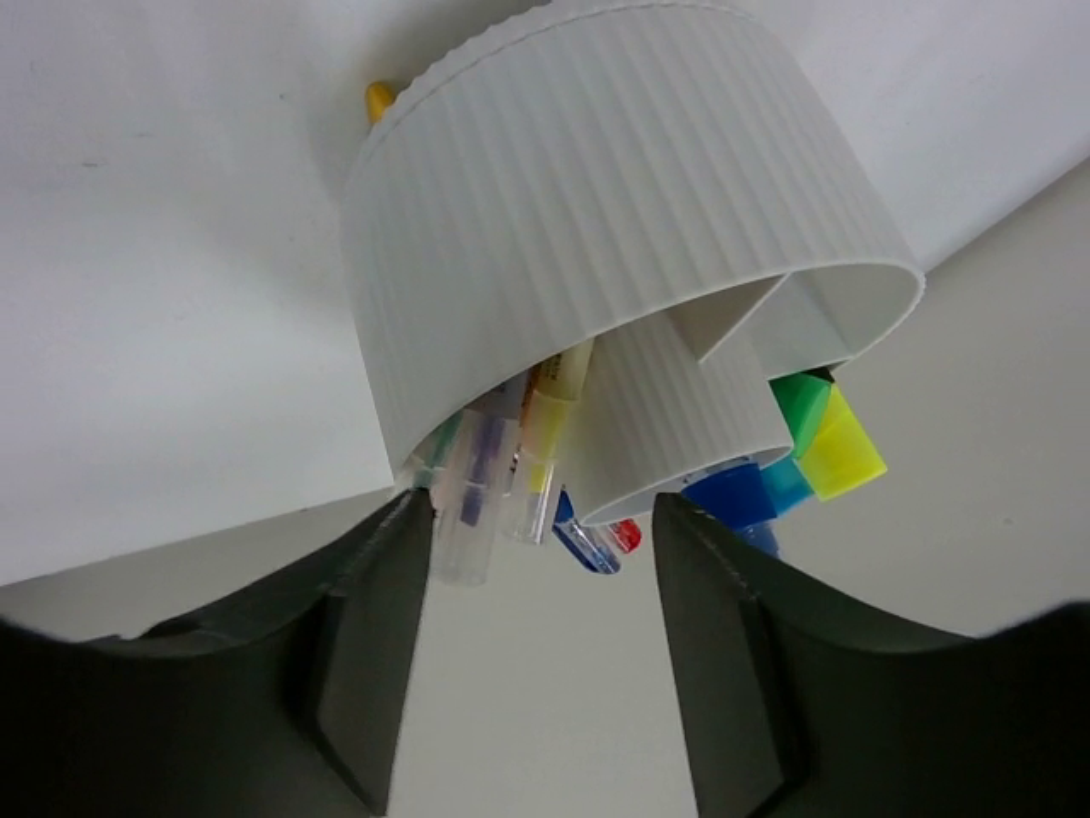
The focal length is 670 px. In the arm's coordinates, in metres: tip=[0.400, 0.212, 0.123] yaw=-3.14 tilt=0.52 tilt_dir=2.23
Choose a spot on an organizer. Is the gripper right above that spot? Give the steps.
Organizer: at (631, 174)
Where the gripper would land: (510, 417)
Gap right in the image: about 0.037 m
Gap up in the image: about 0.036 m
Image right, in the arm's axes = (cos(yaw), sin(yaw)) = (cos(-3.14), sin(-3.14)) = (-1.000, -0.002)
Image up, in the arm's axes = (-sin(yaw), cos(yaw)) = (0.002, -1.000)
Move = gap right * image right + gap up * image up = 0.037 * (-1.000, -0.002) + 0.036 * (0.002, -1.000) = (-0.037, -0.036) m
Target = tip + move = (0.400, 0.212) + (-0.037, -0.036) = (0.363, 0.176) m
Distance to move = sqrt((-0.037)^2 + (-0.036)^2) = 0.052 m
Lined up (within 0.02 m)? 0.052 >= 0.02, so no
